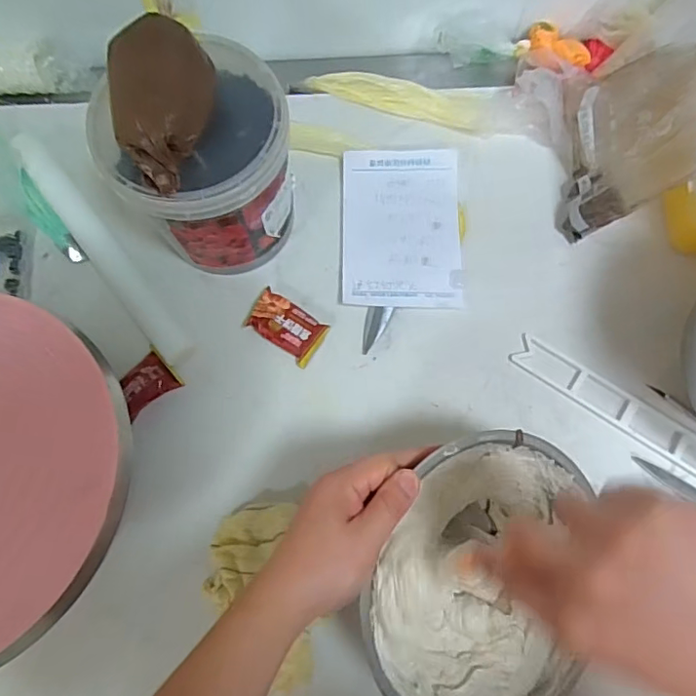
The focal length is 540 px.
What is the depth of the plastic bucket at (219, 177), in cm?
53.0
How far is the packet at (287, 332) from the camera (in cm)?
57.5
